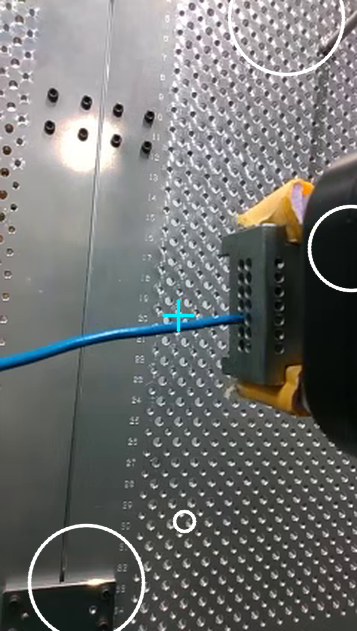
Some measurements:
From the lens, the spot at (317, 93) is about 50.1 centimeters away.
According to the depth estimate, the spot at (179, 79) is 45.2 centimeters from the camera.
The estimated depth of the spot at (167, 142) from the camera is 44.7 centimeters.
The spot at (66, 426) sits 41.5 centimeters from the camera.
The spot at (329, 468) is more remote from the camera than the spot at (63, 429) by 8.7 centimeters.
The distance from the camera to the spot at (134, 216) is 43.7 centimeters.
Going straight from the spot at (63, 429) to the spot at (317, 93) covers 44.6 centimeters.
